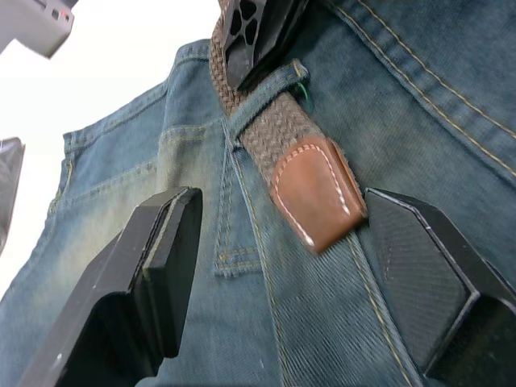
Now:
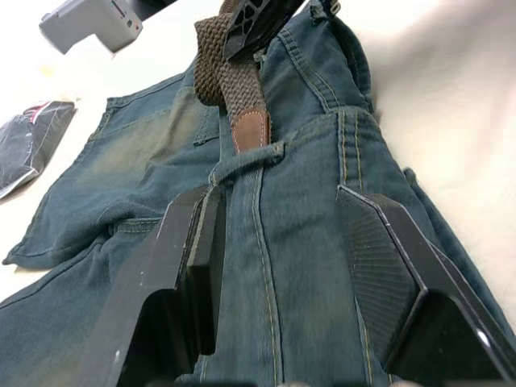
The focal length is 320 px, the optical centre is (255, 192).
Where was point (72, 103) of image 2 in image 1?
[16, 139]
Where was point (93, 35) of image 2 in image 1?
[15, 40]
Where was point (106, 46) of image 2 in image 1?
[35, 50]
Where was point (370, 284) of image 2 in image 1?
on the gripper
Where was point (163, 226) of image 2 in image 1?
on the gripper
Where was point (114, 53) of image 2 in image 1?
[49, 57]
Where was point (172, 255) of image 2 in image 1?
on the gripper
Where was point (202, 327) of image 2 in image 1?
on the gripper
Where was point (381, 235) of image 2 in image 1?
on the gripper
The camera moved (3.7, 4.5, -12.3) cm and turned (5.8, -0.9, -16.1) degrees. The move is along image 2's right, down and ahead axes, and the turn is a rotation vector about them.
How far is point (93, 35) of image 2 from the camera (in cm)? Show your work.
In image 1: (15, 40)
Lens distortion: small
With the camera's turn undone = (15, 40) rotated by (-5.8, 0.9, 16.1) degrees = (78, 24)
Disparity in x = 78 - 93 = -15 px
Pixels from centre = 78 - 255 = -177 px
Depth = (focal length * move right - pixels from centre * move ahead) / disparity = (320 * 3.7 - (-177) * (-12.3)) / (-15) = (1184 - 2177.1) / (-15) = -993.1 / (-15) = 66.2 cm
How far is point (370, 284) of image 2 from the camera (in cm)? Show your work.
In image 1: it moves with the camera, so can't triangulate
Estimated depth ~ 7.8 cm
